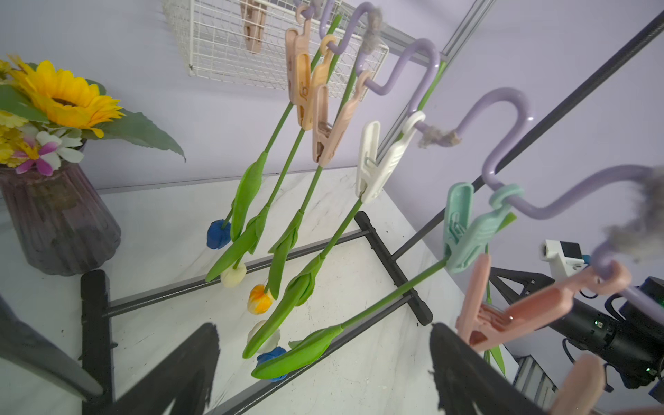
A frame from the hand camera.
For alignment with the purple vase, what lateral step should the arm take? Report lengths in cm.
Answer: Left: 33.5 cm.
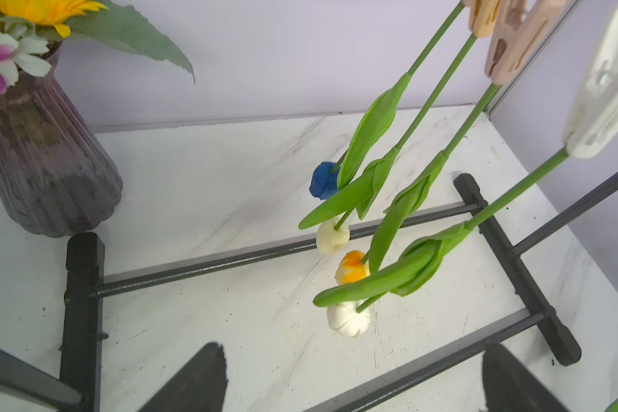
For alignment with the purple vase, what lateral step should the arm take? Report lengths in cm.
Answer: Left: 28.9 cm.
